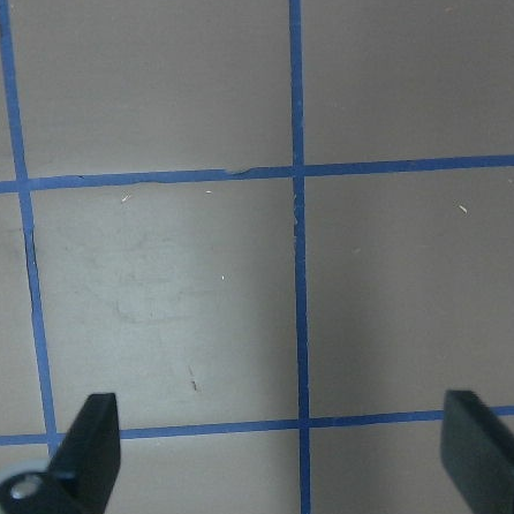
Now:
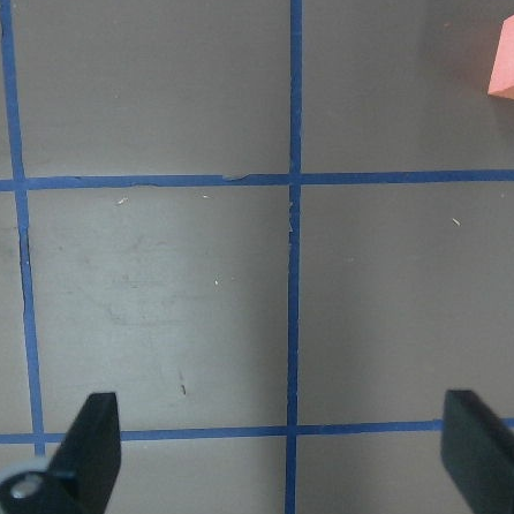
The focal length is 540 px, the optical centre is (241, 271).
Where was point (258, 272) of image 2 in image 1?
[265, 266]
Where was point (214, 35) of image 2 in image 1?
[214, 28]
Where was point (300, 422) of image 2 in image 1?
[312, 415]
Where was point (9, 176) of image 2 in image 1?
[13, 177]
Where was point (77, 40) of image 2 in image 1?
[76, 39]
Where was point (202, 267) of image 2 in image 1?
[208, 263]
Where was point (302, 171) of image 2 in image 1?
[305, 162]
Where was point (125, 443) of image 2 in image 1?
[134, 440]
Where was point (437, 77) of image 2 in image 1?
[440, 63]
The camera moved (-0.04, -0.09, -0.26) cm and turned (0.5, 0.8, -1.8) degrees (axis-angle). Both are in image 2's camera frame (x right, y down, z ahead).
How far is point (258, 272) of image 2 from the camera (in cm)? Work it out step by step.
Match in image 1: (265, 266)
Lens distortion: small
With the camera's turn undone = (265, 266) rotated by (-0.5, -0.8, 1.8) degrees = (258, 271)
Parallax in y = 271 − 272 = -1 px, too small to triangulate
Depth ≈ 49.2 cm
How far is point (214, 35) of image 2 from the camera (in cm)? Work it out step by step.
Match in image 1: (214, 28)
Lens distortion: small
With the camera's turn undone = (214, 28) rotated by (-0.5, -0.8, 1.8) degrees = (214, 33)
Parallax in y = 33 − 35 = -2 px, too small to triangulate
Depth ≈ 45.3 cm
